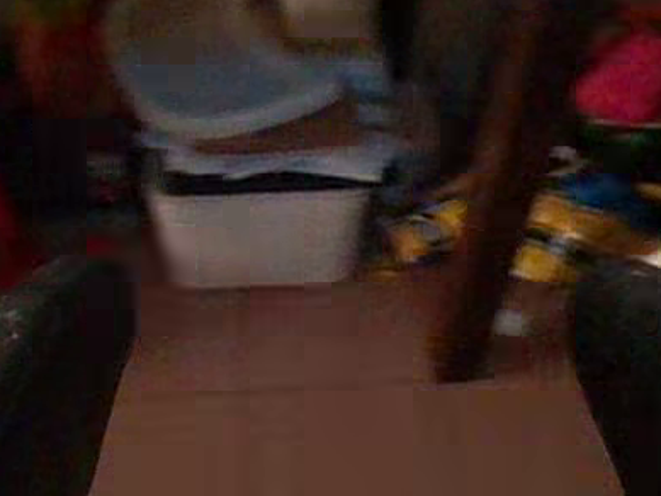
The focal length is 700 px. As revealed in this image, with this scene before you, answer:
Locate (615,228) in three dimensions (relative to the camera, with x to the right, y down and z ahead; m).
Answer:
(0.354, -0.024, 0.869)

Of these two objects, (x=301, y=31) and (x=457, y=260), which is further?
(x=301, y=31)

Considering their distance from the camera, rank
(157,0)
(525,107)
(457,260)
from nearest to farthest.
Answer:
(525,107) < (457,260) < (157,0)

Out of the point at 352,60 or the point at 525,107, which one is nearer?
the point at 525,107

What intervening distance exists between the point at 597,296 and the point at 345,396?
32.86 inches

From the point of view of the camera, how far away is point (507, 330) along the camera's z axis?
1.021 meters

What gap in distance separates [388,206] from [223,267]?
25.1 cm

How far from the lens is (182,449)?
33.07 inches

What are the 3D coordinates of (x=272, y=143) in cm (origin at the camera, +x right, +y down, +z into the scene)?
(-7.4, -13.4, 89.0)

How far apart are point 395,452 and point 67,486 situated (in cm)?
82.8

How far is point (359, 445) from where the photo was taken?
0.864 metres

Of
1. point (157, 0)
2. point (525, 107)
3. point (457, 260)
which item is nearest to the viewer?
point (525, 107)

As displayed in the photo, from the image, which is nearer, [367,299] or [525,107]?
[525,107]

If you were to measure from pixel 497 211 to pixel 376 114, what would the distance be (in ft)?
0.930

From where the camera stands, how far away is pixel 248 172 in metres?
0.866

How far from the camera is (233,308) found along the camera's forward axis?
3.283ft

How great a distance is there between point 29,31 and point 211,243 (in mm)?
380

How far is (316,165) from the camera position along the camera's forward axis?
2.893 feet

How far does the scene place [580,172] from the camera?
3.006 feet

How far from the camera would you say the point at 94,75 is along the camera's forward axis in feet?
3.213

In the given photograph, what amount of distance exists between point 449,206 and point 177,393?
0.450 metres

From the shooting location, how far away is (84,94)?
3.263 ft

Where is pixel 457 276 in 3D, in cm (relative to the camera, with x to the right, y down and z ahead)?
(14.8, 3.3, 81.4)
